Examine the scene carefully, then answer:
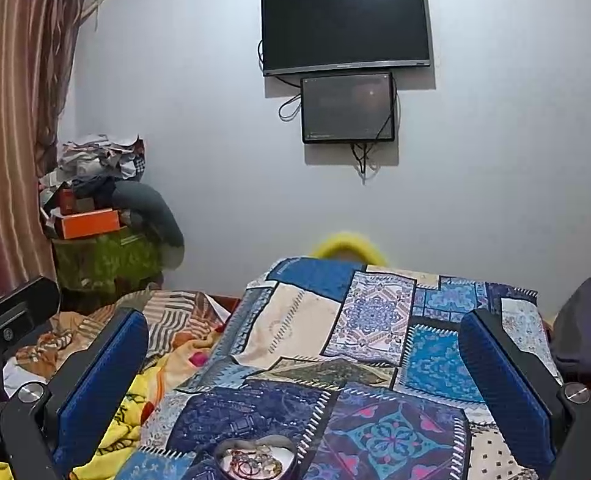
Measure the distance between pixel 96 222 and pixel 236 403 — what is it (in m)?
1.364

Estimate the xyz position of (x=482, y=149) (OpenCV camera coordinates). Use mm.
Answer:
(797, -372, 1433)

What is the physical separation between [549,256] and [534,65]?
2.816 ft

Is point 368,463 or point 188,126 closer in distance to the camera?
point 368,463

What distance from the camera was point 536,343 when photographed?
72.8 centimetres

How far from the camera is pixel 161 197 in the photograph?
1.805 m

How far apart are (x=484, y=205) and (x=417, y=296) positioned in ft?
2.677

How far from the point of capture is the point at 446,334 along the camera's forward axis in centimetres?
79.9

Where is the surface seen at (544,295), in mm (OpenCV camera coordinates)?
(1167, 287, 1491)

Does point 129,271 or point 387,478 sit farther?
point 129,271

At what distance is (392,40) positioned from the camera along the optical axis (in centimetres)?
136.9

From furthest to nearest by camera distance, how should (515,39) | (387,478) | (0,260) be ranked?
(0,260) > (515,39) > (387,478)

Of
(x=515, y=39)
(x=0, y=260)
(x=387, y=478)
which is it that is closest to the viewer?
(x=387, y=478)

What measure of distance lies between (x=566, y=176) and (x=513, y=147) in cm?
29.5

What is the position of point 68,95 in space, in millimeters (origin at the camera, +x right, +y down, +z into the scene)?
(-1491, -906, 2005)

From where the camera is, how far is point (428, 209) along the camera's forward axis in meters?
1.572

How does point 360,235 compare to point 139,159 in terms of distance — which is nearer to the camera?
point 360,235

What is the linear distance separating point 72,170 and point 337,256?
4.656ft

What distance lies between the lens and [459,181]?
1.501m

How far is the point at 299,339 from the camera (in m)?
0.830

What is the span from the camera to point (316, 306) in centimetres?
91.4

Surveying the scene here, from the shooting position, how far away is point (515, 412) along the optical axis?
0.071 metres

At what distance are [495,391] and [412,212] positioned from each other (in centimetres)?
159.2
